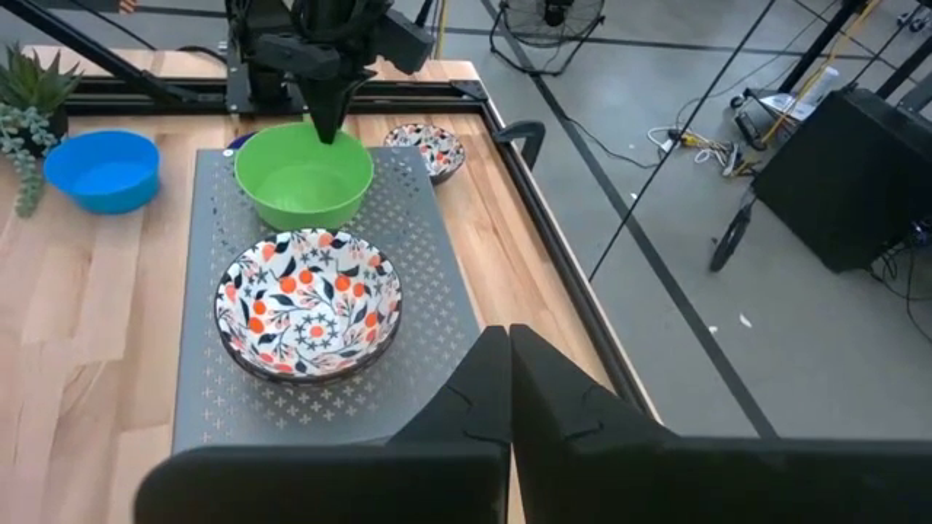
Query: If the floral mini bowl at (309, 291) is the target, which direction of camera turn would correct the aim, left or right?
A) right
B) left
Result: B) left
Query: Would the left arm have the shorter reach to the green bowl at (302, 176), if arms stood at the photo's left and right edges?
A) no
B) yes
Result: B) yes
